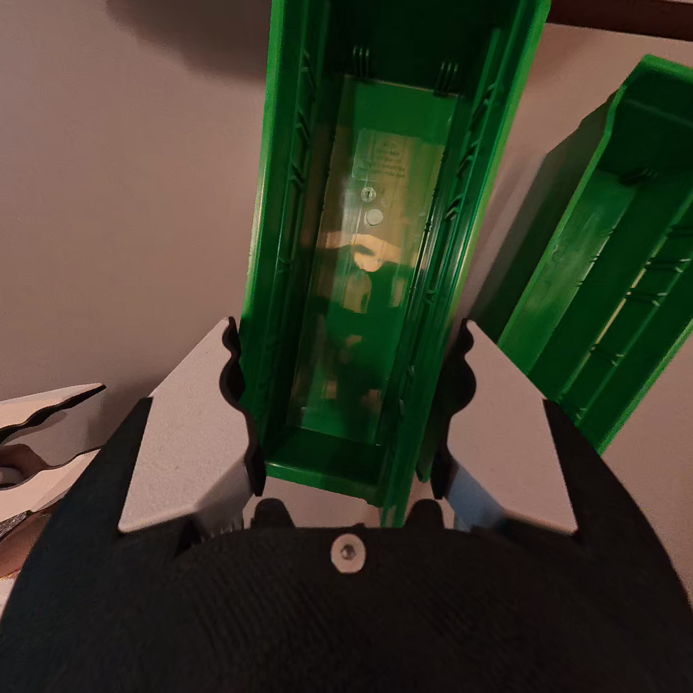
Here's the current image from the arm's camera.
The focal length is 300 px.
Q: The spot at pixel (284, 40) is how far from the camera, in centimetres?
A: About 13.1 cm.
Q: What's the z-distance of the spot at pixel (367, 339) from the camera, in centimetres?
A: It's roughly 22.7 cm from the lens.
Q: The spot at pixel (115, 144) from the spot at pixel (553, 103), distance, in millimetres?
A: roughly 382 mm
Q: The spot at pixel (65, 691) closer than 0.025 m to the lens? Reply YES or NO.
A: NO
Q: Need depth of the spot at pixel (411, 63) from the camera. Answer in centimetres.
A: About 17.4 cm.
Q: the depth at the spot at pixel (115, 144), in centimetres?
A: Estimated at 28.1 cm.
